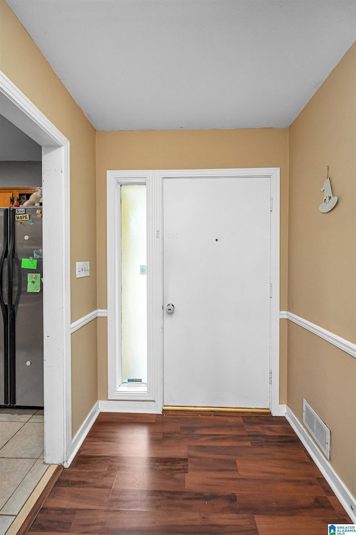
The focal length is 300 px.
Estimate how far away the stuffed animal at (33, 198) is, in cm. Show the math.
Endpoints: (41, 187), (24, 206)
Actual size: about 21.8 cm
Apparent size = sqrt((41 - 24)^2 + (206 - 187)^2) = 25 px
Depth = focal length * actual size / apparent size = 300 * 21.8 / 25 = 261.6 cm
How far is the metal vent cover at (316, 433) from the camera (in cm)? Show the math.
Endpoints: (303, 398), (329, 460)
Actual size: about 43.3 cm
Apparent size = sqrt((329 - 303)^2 + (460 - 398)^2) = 67 px
Depth = focal length * actual size / apparent size = 300 * 43.3 / 67 = 193.9 cm
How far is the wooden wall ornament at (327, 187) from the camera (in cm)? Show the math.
Endpoints: (328, 166), (323, 213)
Actual size: about 28.8 cm
Apparent size = sqrt((328 - 323)^2 + (213 - 166)^2) = 47 px
Depth = focal length * actual size / apparent size = 300 * 28.8 / 47 = 183.8 cm
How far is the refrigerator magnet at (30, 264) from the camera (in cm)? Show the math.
Endpoints: (21, 263), (37, 263)
Actual size: about 13.4 cm
Apparent size = 37 - 21 = 16 px
Depth = focal length * actual size / apparent size = 300 * 13.4 / 16 = 251.2 cm
